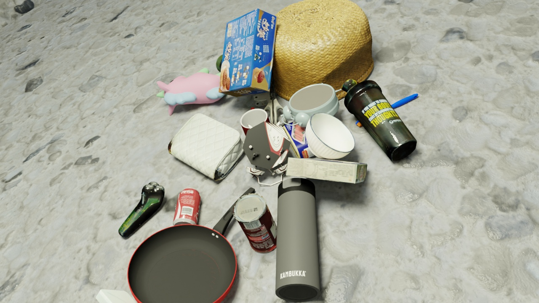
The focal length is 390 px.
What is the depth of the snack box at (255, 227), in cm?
79.3
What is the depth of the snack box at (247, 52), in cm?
104.6
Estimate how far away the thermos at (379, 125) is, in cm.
91.9
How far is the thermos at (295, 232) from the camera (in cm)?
77.6
